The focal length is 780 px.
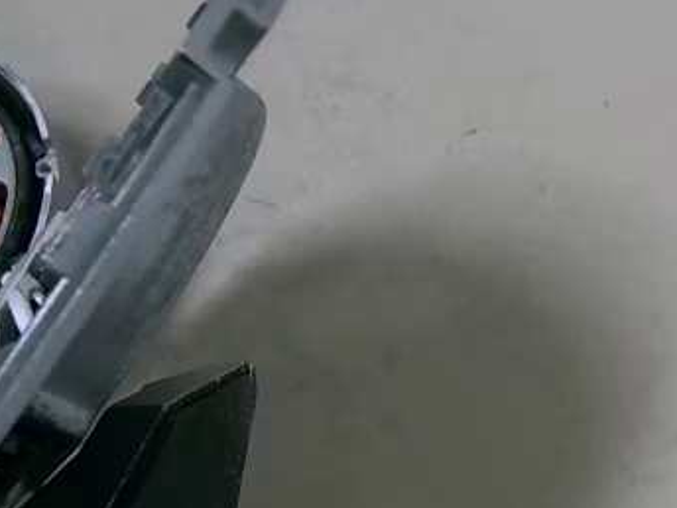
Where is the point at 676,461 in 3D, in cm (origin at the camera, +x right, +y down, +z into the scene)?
(7.3, 4.5, 15.8)

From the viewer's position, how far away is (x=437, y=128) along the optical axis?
207 mm

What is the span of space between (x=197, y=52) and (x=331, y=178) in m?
0.111

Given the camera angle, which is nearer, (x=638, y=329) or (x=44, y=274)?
(x=44, y=274)

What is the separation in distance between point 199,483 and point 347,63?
15.9 centimetres

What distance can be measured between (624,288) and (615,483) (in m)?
0.048

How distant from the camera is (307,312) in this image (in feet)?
0.587

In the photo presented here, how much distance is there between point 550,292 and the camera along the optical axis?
0.587 feet

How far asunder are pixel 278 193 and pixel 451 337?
2.30 inches

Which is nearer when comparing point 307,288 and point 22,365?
point 22,365

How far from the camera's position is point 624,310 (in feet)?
0.578

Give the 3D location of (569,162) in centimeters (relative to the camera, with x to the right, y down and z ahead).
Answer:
(6.1, -2.4, 19.9)

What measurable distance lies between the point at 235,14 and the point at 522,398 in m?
0.108

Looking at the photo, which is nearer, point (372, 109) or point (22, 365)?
point (22, 365)

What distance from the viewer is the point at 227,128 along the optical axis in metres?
0.097

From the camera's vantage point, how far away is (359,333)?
0.175 m

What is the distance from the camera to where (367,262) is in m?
0.185

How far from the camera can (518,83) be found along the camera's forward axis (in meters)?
0.213

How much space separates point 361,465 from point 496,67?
119mm

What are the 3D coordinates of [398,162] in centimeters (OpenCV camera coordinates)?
(1.6, -2.3, 20.2)

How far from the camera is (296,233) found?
19.1cm
